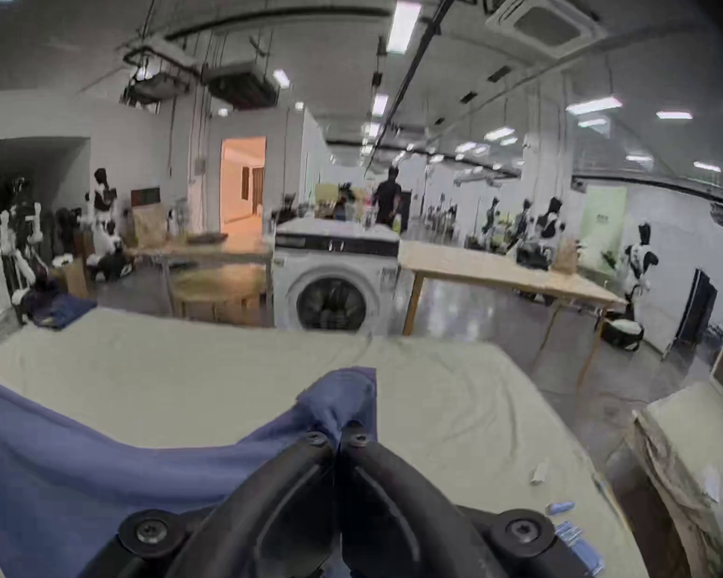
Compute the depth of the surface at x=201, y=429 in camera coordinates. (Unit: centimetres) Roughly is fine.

41 cm

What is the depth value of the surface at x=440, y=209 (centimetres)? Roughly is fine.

748 cm

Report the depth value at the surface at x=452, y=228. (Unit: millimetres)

7358 mm

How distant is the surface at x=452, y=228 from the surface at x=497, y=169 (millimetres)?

2390 mm

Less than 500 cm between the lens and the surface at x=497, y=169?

no

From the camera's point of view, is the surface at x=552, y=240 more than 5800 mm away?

no

